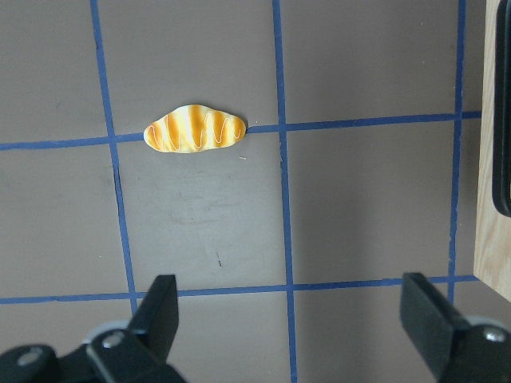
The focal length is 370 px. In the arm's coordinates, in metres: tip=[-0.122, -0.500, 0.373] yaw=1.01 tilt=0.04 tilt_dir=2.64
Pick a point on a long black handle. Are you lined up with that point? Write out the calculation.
Long black handle: pixel (499, 201)
Where the gripper would land: (277, 173)
Offset right in the image: about 0.221 m
Offset up in the image: about -0.012 m
Image right, in the arm's axes = (cos(yaw), sin(yaw)) = (cos(1.01), sin(1.01)) = (0.532, 0.847)
Image up, in the arm's axes = (-sin(yaw), cos(yaw)) = (-0.847, 0.532)
Move = offset right * image right + offset up * image up = 0.221 * (0.532, 0.847) + (-0.012) * (-0.847, 0.532) = (0.128, 0.181) m
New position = tip + move = (-0.122, -0.500) + (0.128, 0.181) = (0.006, -0.319) m
Distance to move = sqrt(0.128^2 + 0.181^2) = 0.222 m
Lined up (within 0.02 m)? 0.222 >= 0.02, so no
